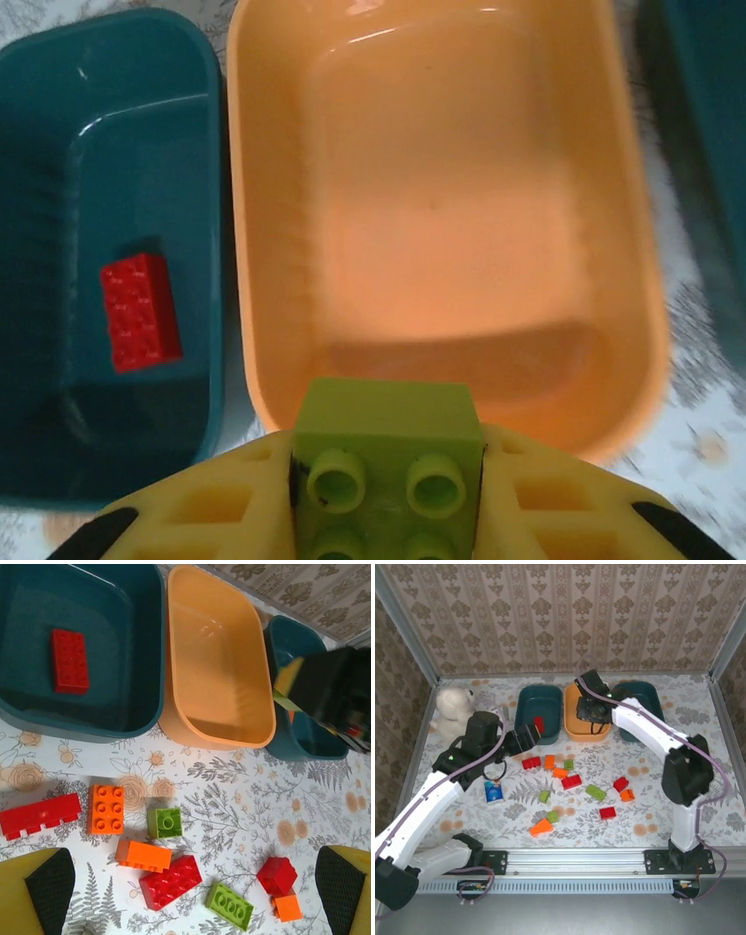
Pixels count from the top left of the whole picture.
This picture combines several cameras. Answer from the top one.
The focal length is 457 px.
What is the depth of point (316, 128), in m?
0.259
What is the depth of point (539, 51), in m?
0.235
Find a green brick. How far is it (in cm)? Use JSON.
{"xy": [387, 455], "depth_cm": 7.1}
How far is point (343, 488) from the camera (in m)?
0.073
